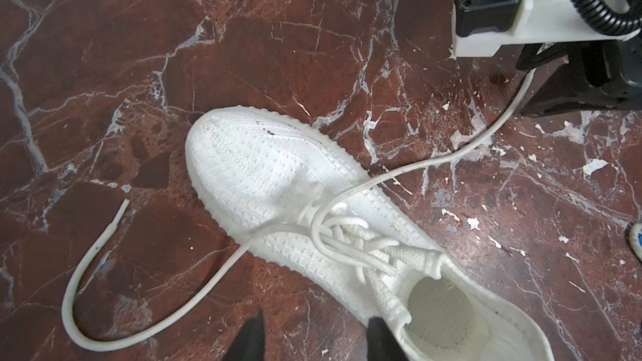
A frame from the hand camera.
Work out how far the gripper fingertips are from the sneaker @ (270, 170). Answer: About 129 mm.
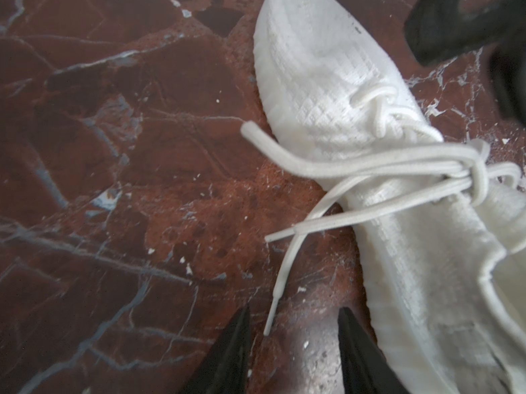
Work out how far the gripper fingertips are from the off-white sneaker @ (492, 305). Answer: About 69 mm.
